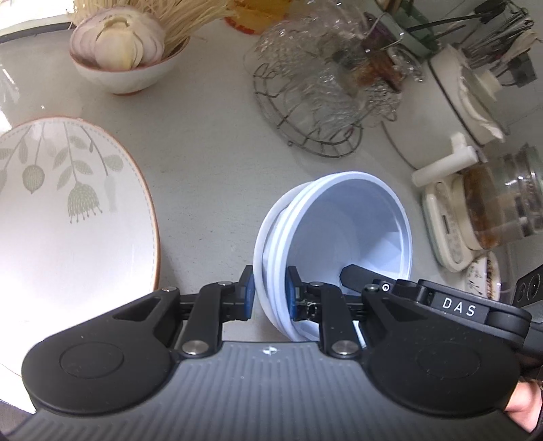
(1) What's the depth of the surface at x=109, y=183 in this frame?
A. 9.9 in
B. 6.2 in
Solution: B
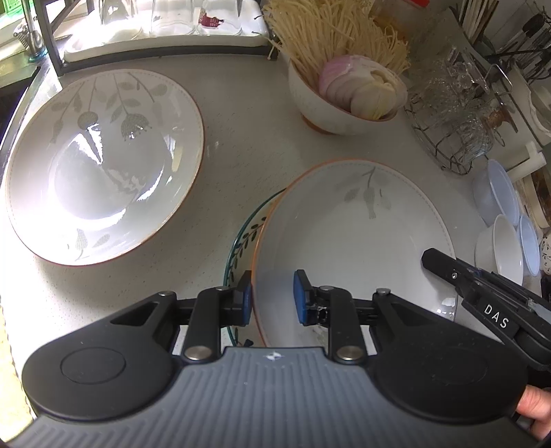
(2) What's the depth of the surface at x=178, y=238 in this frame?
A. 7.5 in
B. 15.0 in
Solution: A
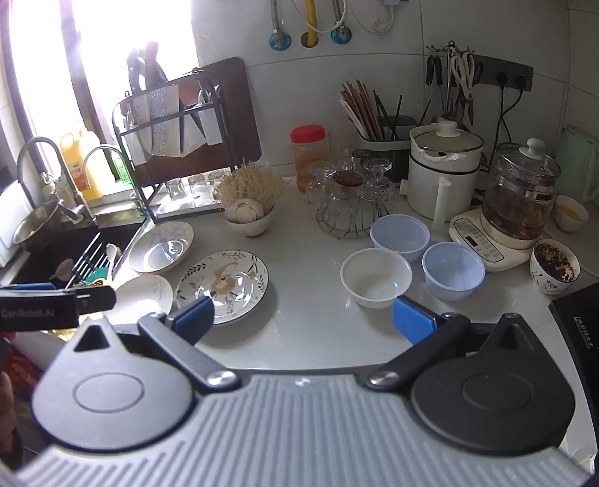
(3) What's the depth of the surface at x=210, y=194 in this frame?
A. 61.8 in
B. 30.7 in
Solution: B
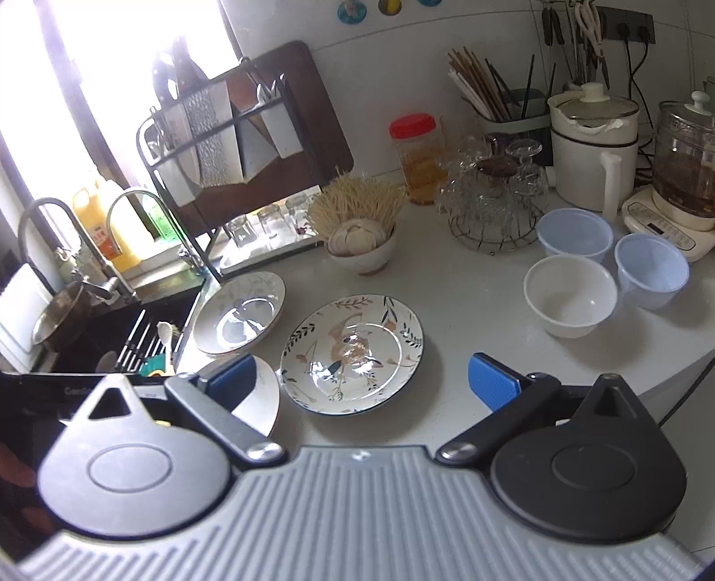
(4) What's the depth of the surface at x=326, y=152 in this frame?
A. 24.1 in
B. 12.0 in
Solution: A
